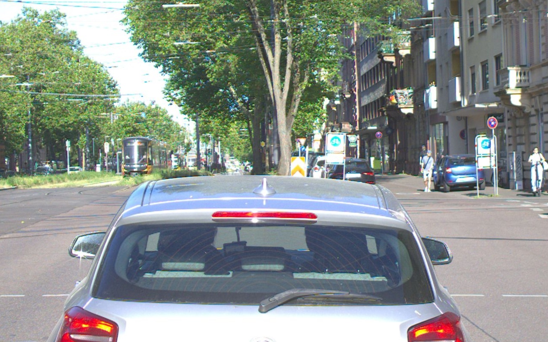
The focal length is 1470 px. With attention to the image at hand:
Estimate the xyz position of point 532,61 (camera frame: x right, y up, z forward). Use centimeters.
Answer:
(1040, 437, 5899)

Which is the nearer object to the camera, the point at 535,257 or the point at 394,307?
the point at 394,307

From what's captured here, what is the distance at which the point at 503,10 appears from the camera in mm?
65343

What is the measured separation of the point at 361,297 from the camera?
18.1 feet

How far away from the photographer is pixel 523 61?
200 ft

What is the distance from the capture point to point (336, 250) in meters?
5.87

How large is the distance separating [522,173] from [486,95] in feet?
40.8

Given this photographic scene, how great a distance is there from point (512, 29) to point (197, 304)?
59.7 meters

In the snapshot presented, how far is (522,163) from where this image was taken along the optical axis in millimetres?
61765

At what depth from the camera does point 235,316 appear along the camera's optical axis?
16.7 feet

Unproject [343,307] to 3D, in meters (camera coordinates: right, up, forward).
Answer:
(0.24, -0.47, 5.13)

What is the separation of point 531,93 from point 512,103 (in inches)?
205

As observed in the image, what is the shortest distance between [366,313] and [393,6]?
60.2m

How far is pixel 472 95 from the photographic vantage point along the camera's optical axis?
73676mm

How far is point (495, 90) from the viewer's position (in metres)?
68.7

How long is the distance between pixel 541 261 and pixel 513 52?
4376 centimetres

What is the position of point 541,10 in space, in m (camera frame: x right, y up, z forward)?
(10.33, 6.18, 56.64)

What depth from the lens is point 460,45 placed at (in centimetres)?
7907

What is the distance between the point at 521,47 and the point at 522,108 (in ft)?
8.25
